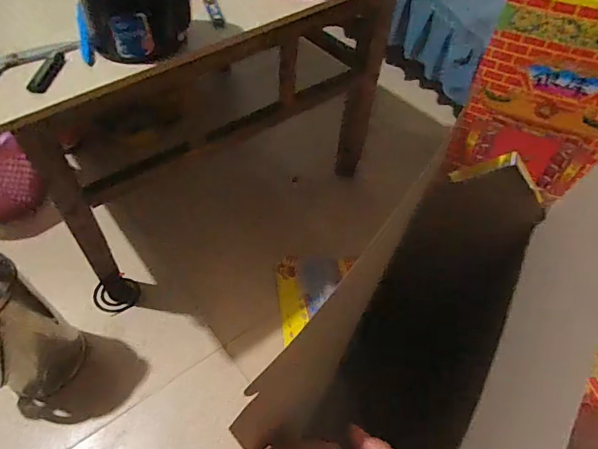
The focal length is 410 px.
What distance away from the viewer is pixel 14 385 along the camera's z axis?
775 mm

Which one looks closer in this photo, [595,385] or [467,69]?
[595,385]

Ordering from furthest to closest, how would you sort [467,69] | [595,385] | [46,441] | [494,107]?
[467,69] > [494,107] > [595,385] > [46,441]

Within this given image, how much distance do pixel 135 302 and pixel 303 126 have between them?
0.602m

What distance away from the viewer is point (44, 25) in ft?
2.663

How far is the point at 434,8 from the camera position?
120.6 centimetres

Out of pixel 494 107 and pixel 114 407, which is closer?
pixel 114 407

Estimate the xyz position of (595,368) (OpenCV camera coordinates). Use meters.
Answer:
(0.597, 0.293, 0.855)

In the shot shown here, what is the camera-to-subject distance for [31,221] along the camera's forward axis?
102.9cm

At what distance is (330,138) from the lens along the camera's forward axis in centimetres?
110.6

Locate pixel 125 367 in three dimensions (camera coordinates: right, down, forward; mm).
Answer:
(-356, 293, 820)

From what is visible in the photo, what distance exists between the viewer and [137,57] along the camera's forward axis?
546 millimetres

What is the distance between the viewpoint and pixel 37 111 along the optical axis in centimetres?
47.7

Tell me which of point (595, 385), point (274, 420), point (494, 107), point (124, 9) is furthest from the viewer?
point (494, 107)

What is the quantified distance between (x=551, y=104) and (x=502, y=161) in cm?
62.2

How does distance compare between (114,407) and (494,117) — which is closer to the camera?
(114,407)

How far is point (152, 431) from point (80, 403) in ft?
0.577

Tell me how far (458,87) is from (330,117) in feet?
1.402

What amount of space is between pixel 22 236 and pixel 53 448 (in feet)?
1.803

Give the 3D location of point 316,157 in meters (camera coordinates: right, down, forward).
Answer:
(0.044, -0.179, 1.134)

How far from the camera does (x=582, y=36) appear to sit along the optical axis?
799 millimetres

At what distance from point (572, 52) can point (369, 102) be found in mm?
398

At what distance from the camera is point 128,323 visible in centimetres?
90.9
